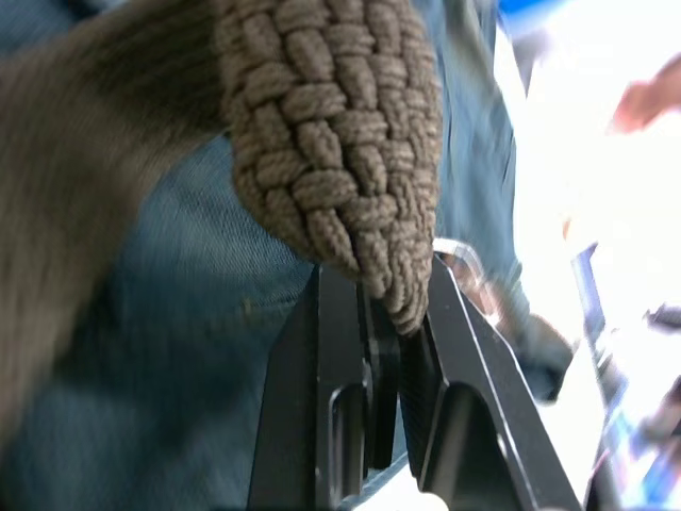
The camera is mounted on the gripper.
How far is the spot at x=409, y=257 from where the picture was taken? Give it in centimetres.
5.8 cm

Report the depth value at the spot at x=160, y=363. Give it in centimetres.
9.3 cm

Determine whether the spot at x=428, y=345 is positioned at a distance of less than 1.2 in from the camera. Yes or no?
No

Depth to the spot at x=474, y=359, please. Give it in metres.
0.062 m

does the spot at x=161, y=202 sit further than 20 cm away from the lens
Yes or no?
No

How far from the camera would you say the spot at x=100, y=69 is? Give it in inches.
3.0 in

